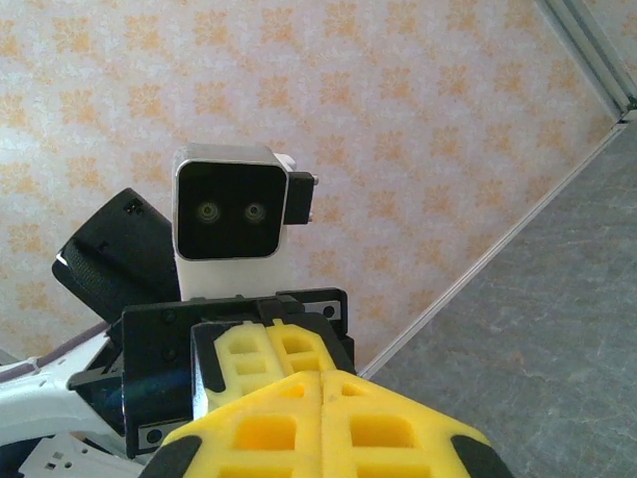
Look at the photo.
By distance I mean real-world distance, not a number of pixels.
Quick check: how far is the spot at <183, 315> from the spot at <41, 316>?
26.0 in

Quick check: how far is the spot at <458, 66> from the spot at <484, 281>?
13.4 in

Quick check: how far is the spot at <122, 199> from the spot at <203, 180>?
4.3 in

